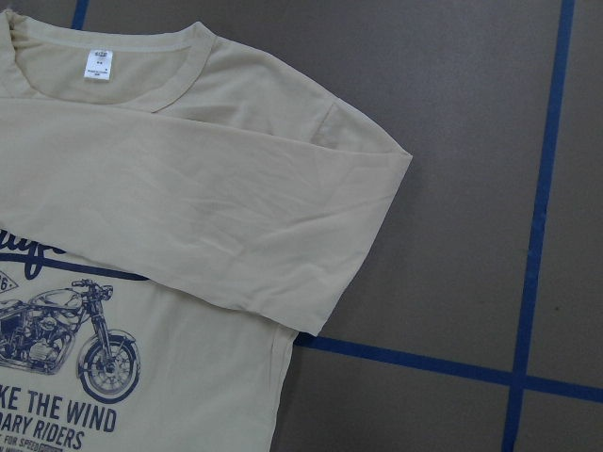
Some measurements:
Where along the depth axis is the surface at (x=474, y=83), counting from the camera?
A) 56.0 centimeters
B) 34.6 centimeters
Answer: B
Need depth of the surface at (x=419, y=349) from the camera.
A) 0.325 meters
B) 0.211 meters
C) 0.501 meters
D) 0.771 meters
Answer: A
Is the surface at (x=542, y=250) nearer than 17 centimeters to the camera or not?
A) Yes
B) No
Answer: B
